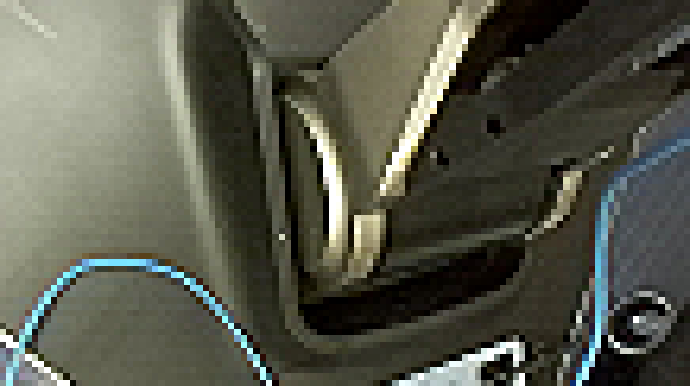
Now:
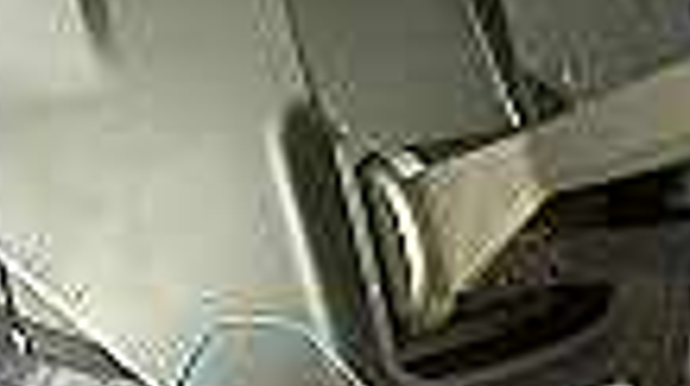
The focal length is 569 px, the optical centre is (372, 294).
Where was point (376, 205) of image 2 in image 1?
[294, 142]
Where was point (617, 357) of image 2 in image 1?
[515, 316]
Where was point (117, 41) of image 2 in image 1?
out of view
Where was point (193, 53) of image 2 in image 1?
out of view
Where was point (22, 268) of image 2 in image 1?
out of view
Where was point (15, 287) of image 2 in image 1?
out of view
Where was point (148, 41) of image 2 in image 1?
out of view
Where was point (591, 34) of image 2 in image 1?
out of view
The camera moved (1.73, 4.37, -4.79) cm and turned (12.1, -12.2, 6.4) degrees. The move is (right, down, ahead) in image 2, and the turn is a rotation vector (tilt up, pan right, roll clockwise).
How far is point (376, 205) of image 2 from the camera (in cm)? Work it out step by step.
Same point in image 1: (294, 142)
Lens distortion: small
Without the rotation = (294, 142) rotated by (-12.1, 12.2, -6.4) degrees = (407, 269)
Parallax in y = 269 - 205 = 64 px
Pixels from centre = 269 - 294 = -25 px
Depth = (focal length × move down - pixels from centre × move ahead) / parallax = (569 × 4.37 - (-25) × (-4.79)) / 64 = (2486.53 - 119.75) / 64 = 2366.78 / 64 = 37.0 cm
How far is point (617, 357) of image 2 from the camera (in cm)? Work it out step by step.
Same point in image 1: (515, 316)
Lens distortion: small
Without the rotation = (515, 316) rotated by (-12.1, 12.2, -6.4) degrees = (669, 421)
Parallax in y = 421 - 357 = 64 px
Pixels from centre = 421 - 294 = 127 px
Depth = (focal length × move down - pixels from centre × move ahead) / parallax = (569 × 4.37 - 127 × (-4.79)) / 64 = (2486.53 - (-608.33)) / 64 = 3094.86 / 64 = 48.4 cm
